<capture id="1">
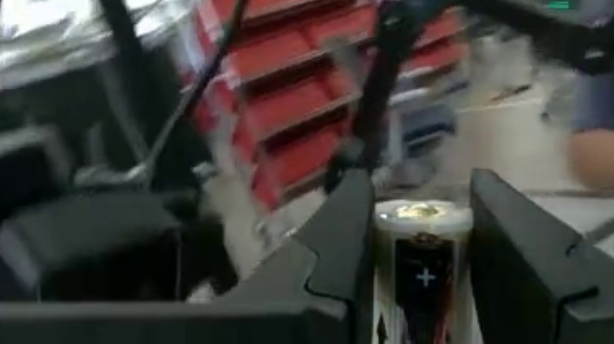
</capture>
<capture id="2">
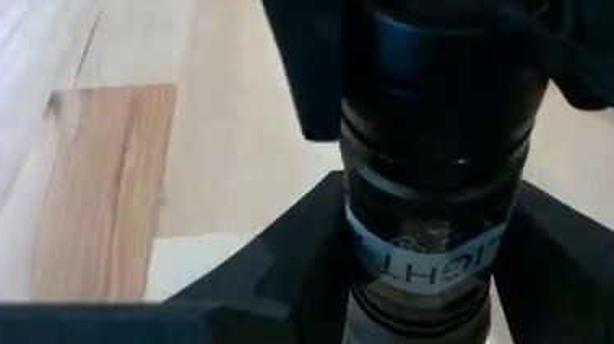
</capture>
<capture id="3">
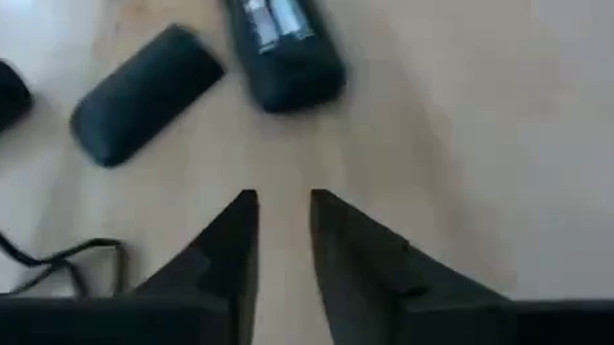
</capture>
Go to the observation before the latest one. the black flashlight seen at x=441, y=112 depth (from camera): 6 cm
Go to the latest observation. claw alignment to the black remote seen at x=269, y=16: left 0 cm, then up 4 cm
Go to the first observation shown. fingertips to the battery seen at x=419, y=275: 2 cm
